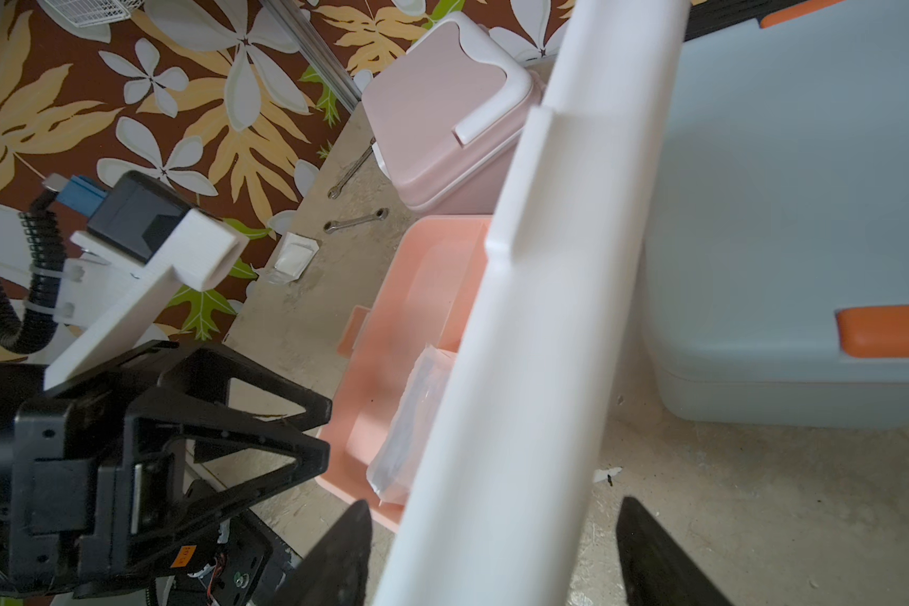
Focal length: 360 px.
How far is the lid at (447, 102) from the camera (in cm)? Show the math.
Physical size ≈ 14.6 cm
Opposite edges: (383, 160), (505, 52)
Size in pixels = √((505 - 383)² + (160 - 52)²) = 163 px
Depth = focal length × physical size / size in pixels = 360 × 14.6 / 163 = 32.2 cm
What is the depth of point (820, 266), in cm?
15.4
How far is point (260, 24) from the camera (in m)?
0.67
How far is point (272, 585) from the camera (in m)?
0.39
